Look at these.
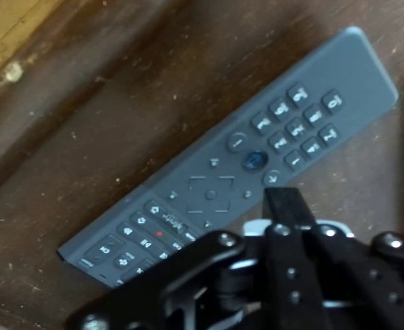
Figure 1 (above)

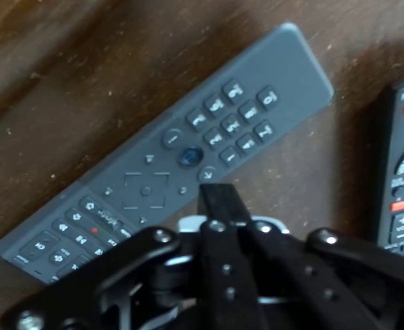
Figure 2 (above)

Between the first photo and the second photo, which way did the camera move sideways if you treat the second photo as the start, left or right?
left

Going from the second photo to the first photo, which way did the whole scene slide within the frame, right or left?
right

